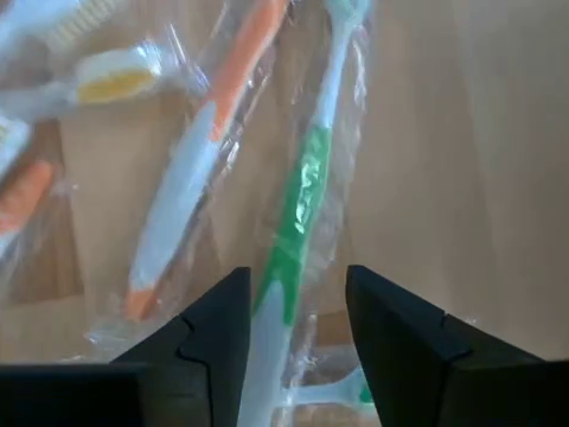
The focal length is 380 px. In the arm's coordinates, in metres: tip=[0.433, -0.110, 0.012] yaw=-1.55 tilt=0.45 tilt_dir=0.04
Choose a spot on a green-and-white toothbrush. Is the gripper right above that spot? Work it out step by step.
Green-and-white toothbrush: pixel (299, 214)
Where the gripper would land: (301, 275)
Offset right in the image ≈ -0.001 m
Offset up in the image ≈ 0.019 m
Image right, in the arm's axes = (cos(yaw), sin(yaw)) = (cos(-1.55), sin(-1.55)) = (0.021, -1.000)
Image up, in the arm's axes = (-sin(yaw), cos(yaw)) = (1.000, 0.021)
Move = offset right × image right + offset up × image up = -0.001 × (0.021, -1.000) + 0.019 × (1.000, 0.021) = (0.019, 0.001) m
Target = tip + move = (0.433, -0.110) + (0.019, 0.001) = (0.452, -0.109) m
Distance to move = √(0.019² + 0.001²) = 0.019 m
Lined up (within 0.02 m)? 0.019 < 0.02, so yes
